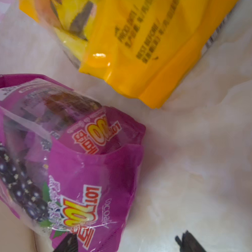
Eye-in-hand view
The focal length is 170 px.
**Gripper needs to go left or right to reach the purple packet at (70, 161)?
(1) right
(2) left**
2

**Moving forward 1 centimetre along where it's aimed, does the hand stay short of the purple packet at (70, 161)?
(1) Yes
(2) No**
1

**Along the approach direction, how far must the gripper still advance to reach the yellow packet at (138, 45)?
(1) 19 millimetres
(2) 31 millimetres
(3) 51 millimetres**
2

